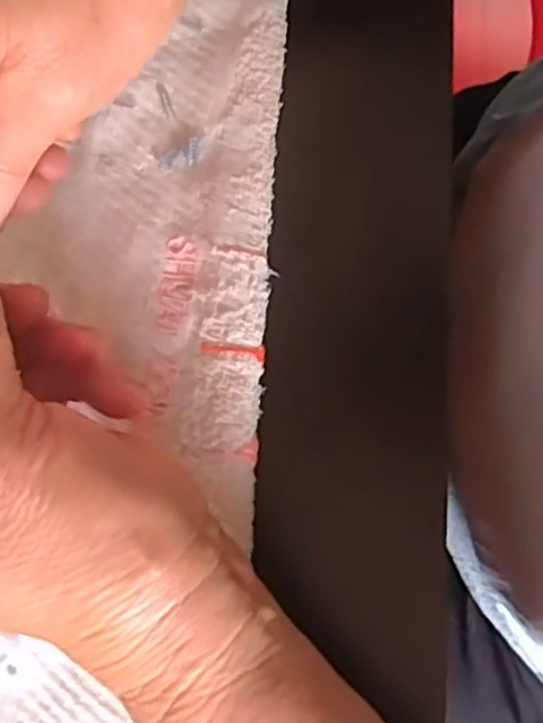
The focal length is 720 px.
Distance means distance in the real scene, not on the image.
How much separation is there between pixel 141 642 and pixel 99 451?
0.153 feet

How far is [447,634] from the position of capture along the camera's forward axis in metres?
0.44

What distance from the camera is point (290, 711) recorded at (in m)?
0.21

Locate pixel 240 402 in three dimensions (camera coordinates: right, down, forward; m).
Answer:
(-0.012, 0.012, 0.268)

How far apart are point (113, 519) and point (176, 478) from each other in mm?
32

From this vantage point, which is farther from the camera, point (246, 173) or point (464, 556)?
point (464, 556)

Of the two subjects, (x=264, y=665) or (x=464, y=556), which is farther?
(x=464, y=556)

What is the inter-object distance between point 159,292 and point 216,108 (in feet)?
0.25

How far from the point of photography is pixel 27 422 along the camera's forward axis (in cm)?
18.6

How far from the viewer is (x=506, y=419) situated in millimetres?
311

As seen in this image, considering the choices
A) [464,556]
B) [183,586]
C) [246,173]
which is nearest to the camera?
[183,586]

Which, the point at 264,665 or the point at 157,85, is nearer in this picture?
the point at 264,665

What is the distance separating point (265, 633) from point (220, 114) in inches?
7.17

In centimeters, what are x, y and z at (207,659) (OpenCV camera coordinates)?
(-1.6, 7.1, 19.8)

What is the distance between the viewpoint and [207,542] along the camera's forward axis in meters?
0.21

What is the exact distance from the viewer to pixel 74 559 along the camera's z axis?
0.18m

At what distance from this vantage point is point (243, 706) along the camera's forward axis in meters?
0.20

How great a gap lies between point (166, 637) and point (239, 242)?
135 millimetres

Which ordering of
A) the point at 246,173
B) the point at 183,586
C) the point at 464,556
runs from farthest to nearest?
the point at 464,556, the point at 246,173, the point at 183,586

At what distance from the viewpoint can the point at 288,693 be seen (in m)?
0.21

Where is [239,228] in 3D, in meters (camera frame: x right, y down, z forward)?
(-0.012, -0.052, 0.270)

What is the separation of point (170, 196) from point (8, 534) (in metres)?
0.14

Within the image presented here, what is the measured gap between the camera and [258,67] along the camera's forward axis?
275 mm
